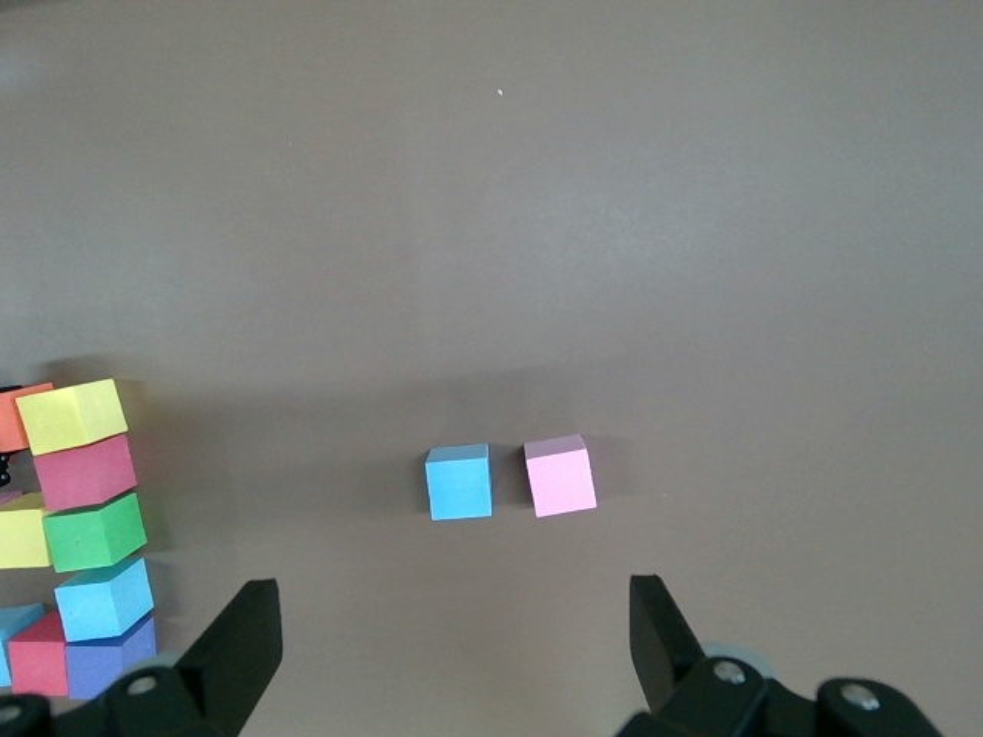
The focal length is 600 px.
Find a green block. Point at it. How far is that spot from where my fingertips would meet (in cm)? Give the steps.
Where the fingertips would meet: pixel (456, 587), depth ~ 16.4 cm
Green block: pixel (94, 536), depth ~ 60.2 cm
Forward = object depth - fingertip depth = 60.2 - 16.4 = 43.8 cm
Right of the fingertips ~ -39.9 cm
Down from the fingertips ~ 11.0 cm
Total distance = sqrt(forward**2 + right**2 + down**2) = sqrt(43.8**2 + (-39.9)**2 + 11.0**2) = 60.3 cm
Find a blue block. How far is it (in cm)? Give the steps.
Pixel: (458, 472)
Opposite edges: (456, 447), (461, 517)
Span in pixels = sqrt((461 - 456)**2 + (517 - 447)**2) = 70 px
Real span ~ 7.1 cm
Distance from the camera = focal length * real span / span in pixels = 600 * 7.1 / 70 = 60.9 cm
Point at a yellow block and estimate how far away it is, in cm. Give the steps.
Pixel: (66, 418)
Opposite edges: (66, 387), (78, 446)
Span in pixels = sqrt((78 - 66)**2 + (446 - 387)**2) = 60 px
Real span ~ 5.9 cm
Distance from the camera = focal length * real span / span in pixels = 600 * 5.9 / 60 = 59.0 cm
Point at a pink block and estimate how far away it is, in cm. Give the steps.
Pixel: (89, 475)
Opposite edges: (79, 448), (94, 504)
Span in pixels = sqrt((94 - 79)**2 + (504 - 448)**2) = 58 px
Real span ~ 5.9 cm
Distance from the camera = focal length * real span / span in pixels = 600 * 5.9 / 58 = 61.0 cm
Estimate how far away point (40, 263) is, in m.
0.633
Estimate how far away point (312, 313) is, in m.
0.629
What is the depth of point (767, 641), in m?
0.657
